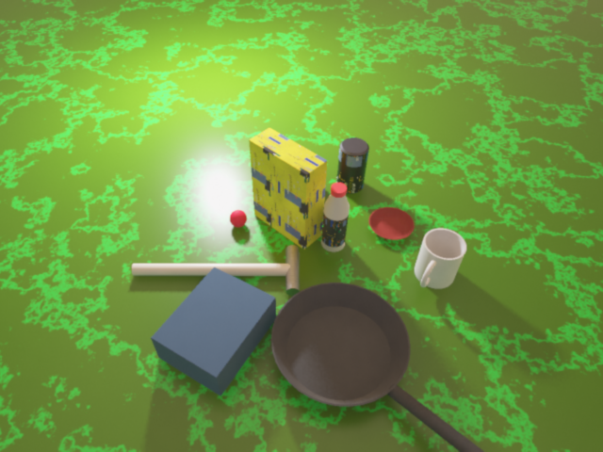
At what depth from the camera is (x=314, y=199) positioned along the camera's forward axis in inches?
37.02

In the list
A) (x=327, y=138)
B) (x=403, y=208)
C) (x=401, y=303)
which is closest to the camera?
(x=401, y=303)

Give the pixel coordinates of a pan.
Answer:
(350,351)

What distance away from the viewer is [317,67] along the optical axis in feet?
5.119

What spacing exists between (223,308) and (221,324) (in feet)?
0.107

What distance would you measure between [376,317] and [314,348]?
13.3 centimetres

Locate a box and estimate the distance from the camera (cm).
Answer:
(287, 186), 93.6 cm

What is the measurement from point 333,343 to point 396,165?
54.3 centimetres

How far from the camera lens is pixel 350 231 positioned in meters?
1.066

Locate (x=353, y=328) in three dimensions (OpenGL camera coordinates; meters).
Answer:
(0.097, -0.190, -0.893)

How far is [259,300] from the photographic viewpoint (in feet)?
2.790

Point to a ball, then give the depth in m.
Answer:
(237, 218), 1.038 m

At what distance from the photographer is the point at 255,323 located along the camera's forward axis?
81.8cm

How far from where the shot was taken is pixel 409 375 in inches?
32.92

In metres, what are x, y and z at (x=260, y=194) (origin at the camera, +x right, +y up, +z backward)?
(-0.089, 0.068, -1.025)

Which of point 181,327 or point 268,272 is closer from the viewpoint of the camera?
point 181,327

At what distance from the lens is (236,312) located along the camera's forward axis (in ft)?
2.733

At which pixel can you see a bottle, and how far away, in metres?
(335, 218), 0.950 metres

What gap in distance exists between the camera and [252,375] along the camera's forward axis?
0.828m

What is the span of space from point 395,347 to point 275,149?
1.406ft

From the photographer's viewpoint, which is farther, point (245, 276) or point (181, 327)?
point (245, 276)
